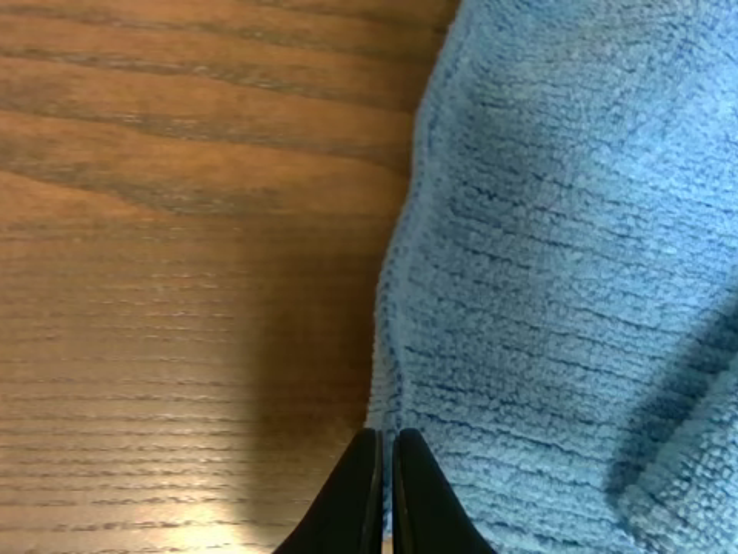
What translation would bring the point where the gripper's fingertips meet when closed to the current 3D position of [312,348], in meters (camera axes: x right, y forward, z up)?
(-0.016, 0.033, 0.016)

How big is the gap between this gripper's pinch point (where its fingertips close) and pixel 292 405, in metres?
0.04

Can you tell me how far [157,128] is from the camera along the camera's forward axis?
13.1 cm

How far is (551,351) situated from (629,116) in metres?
0.06

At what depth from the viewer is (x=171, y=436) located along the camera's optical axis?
12.4 centimetres

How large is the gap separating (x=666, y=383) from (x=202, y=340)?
0.389 ft

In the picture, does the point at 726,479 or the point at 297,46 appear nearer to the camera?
the point at 726,479

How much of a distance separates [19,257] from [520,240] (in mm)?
126

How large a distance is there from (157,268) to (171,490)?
5.5 centimetres

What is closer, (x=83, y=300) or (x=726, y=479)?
(x=726, y=479)

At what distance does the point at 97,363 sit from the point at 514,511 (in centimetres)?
10.8

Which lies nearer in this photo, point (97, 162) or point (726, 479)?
point (726, 479)

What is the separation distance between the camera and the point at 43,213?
0.13 meters

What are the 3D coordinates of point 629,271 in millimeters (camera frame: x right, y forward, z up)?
(68, 127, 1)

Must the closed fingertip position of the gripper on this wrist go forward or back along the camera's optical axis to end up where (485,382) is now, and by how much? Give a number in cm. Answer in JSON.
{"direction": "forward", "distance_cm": 2.7}

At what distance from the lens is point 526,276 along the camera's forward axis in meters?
0.13

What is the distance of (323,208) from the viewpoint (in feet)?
0.43

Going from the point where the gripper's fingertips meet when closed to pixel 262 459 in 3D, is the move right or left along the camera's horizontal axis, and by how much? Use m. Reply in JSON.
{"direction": "left", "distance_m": 0.029}

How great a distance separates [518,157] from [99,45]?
0.11 meters

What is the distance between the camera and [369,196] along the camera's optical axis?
0.13 meters

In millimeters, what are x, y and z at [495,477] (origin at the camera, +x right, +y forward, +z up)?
(31, 119, -48)

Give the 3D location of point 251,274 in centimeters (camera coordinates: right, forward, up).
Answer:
(-3.0, 12.9, 0.1)

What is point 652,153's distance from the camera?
0.404ft

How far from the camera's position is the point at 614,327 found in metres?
0.13

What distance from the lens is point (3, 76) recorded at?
129mm
